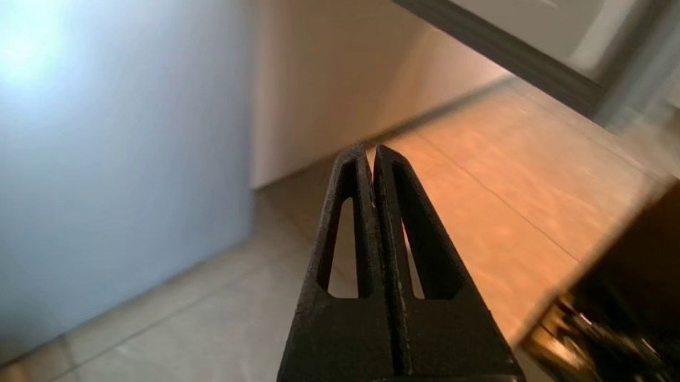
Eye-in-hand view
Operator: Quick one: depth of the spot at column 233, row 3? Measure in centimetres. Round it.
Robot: around 69 centimetres
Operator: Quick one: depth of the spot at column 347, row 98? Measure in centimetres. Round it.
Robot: around 117 centimetres
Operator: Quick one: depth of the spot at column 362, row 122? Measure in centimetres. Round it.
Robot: around 130 centimetres
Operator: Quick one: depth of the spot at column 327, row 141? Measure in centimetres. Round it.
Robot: around 125 centimetres
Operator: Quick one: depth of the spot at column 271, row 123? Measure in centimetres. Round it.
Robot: around 105 centimetres
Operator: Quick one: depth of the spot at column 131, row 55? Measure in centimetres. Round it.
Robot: around 64 centimetres
